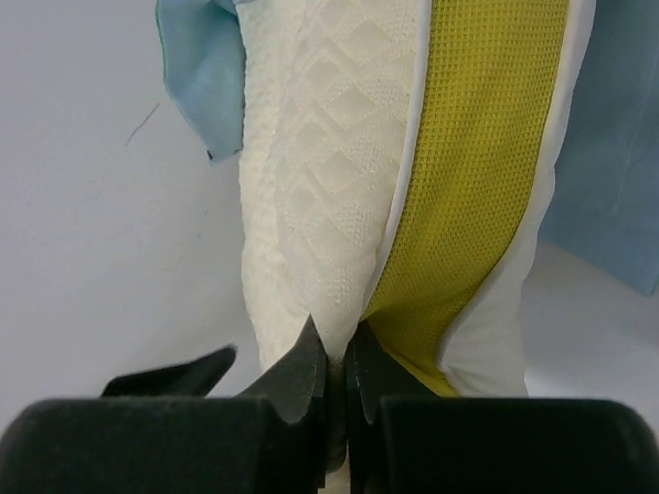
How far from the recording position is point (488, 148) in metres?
0.108

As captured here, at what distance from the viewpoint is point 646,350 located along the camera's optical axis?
0.197 metres

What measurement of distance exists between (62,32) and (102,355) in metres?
0.472

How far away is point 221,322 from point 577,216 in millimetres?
657

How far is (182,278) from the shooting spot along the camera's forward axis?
0.714 meters

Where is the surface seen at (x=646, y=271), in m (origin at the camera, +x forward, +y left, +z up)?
(0.191, -0.147, -0.011)

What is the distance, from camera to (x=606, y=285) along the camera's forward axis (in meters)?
0.209

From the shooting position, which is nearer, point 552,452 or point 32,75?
point 552,452

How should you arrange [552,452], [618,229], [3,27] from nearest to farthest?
1. [552,452]
2. [618,229]
3. [3,27]

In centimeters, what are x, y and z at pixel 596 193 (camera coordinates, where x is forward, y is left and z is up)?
(20.5, -13.1, 2.6)

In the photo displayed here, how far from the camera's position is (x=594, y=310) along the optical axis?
0.217 metres

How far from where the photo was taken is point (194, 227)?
0.697 meters

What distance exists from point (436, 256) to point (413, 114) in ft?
0.123

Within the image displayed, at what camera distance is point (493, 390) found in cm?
14.3

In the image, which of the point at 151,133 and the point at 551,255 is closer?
the point at 551,255

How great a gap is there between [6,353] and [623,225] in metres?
0.772

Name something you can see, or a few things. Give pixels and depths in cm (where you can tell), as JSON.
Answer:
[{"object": "yellow band", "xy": [481, 173]}, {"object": "pillow", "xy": [338, 173], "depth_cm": 11.8}]

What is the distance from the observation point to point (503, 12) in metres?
0.100
